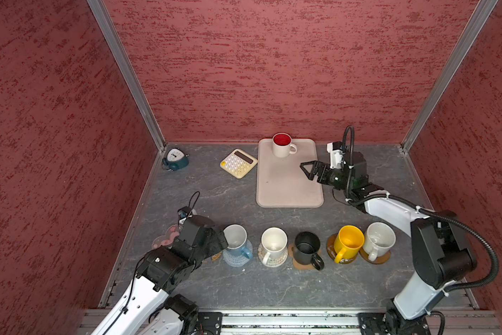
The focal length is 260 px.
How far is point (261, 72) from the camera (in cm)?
97.2
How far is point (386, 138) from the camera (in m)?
1.255
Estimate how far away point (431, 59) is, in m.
0.941
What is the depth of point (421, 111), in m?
1.100
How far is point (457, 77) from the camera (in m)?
0.939
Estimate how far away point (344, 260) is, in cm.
87.4
